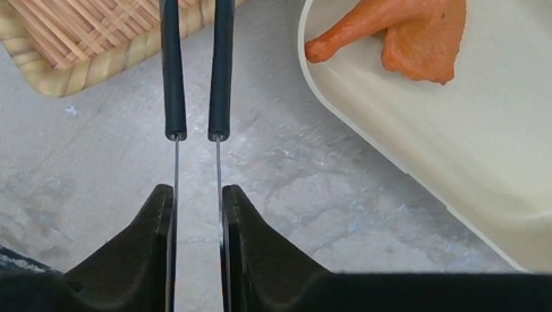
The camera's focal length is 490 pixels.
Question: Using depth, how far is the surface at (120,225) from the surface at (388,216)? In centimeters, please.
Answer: 14.4 cm.

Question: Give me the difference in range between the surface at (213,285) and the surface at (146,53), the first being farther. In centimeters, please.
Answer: 9.6 cm.

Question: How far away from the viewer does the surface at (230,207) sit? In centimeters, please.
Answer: 12.1 cm.

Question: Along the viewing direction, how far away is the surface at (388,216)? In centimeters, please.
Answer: 27.5 cm.

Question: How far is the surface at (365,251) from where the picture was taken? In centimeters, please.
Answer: 28.3 cm.

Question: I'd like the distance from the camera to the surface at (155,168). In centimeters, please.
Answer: 25.1 cm.

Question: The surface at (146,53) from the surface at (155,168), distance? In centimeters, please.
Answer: 7.8 cm.

